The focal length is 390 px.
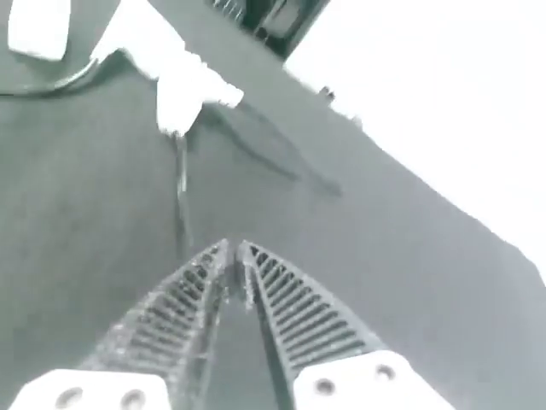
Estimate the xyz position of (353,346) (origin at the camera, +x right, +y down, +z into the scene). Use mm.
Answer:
(18, 32, 84)

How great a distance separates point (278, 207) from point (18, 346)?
0.604ft

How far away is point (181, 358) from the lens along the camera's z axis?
80mm

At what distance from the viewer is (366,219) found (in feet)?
1.17

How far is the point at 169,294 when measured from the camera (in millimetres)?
98

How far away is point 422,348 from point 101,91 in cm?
29.9

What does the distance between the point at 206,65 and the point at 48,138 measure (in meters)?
0.17

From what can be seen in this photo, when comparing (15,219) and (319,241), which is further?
(319,241)

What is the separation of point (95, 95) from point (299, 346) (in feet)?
0.76

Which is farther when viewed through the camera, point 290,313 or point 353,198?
point 353,198

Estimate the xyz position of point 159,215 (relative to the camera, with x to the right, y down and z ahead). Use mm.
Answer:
(-66, 10, 233)

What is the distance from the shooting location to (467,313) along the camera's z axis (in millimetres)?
363

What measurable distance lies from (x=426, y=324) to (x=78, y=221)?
27.3cm

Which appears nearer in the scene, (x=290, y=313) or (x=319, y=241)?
(x=290, y=313)

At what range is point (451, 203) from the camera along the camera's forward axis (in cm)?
48.4

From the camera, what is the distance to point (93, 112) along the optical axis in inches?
9.78

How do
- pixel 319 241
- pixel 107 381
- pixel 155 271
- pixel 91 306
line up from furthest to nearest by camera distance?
1. pixel 319 241
2. pixel 155 271
3. pixel 91 306
4. pixel 107 381

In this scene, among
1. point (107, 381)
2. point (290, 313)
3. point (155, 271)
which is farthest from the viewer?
point (155, 271)

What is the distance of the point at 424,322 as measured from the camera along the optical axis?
1.046 feet

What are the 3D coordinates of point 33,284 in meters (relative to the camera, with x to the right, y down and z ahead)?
(-0.106, 0.038, 0.175)

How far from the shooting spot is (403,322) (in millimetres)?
305

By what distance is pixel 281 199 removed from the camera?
0.30 m
